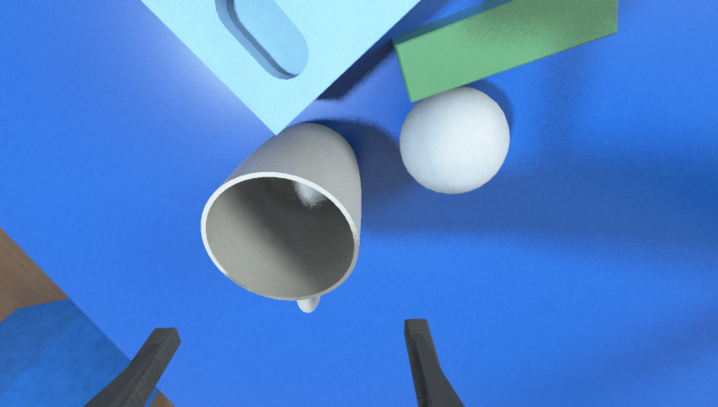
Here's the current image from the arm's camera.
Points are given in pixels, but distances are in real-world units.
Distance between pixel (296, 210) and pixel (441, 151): 13.5 cm
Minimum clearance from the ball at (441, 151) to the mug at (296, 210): 3.1 cm
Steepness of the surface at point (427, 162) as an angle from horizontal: 37 deg
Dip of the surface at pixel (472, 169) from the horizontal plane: 12 deg
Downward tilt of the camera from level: 60 deg
